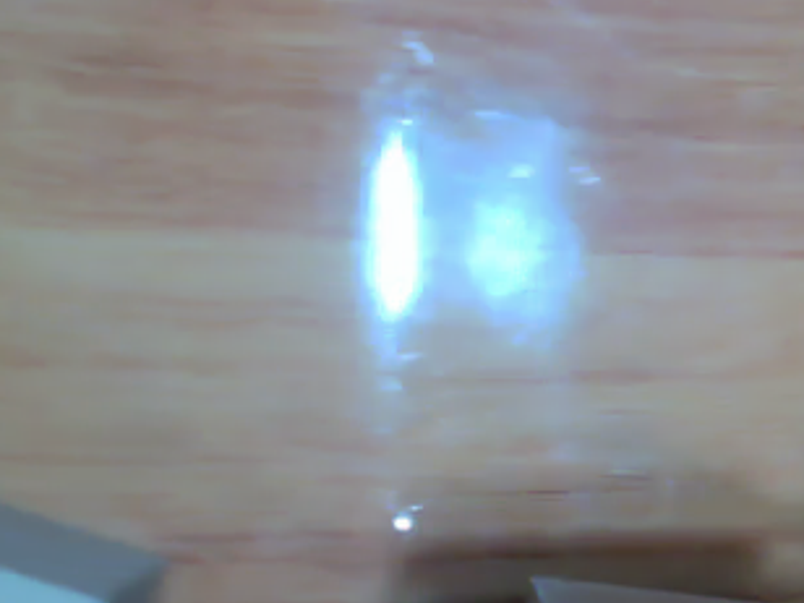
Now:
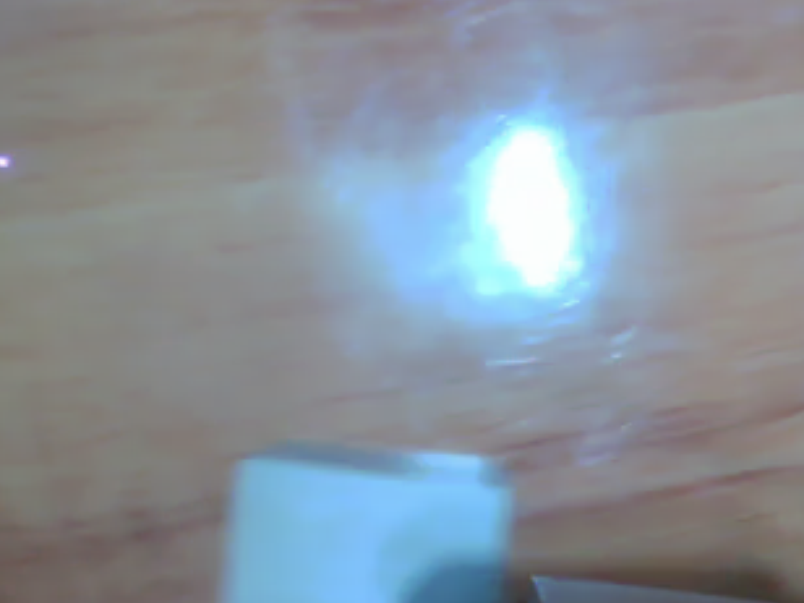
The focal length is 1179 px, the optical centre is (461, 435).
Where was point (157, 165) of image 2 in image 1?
out of view
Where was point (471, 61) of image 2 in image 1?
[214, 152]
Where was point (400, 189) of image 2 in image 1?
[121, 263]
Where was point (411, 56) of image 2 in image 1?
[156, 135]
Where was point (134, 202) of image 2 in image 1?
out of view
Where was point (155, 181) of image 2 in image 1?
out of view
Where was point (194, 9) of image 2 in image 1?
out of view
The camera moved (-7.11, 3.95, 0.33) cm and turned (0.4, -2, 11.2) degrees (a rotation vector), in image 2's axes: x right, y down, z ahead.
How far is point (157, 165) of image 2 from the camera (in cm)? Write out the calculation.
Same point in image 1: out of view, so can't triangulate
Depth by eye ~ 31.9 cm
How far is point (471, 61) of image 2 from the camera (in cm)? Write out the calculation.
Same point in image 1: (214, 152)
Lens distortion: small
Corrected for the turn = (214, 152) rotated by (-0.4, 2, -11.2) degrees = (208, 212)
Parallax in x = 208 - 471 = -263 px
Pixels from centre = 208 - 461 = -253 px
Depth = (focal length * move right - pixels from centre * move ahead) / parallax = (1179 * (-7.11) - (-253) * 0.33) / (-263) = (-8382.69 - (-83.49)) / (-263) = -8299.2 / (-263) = 31.6 cm
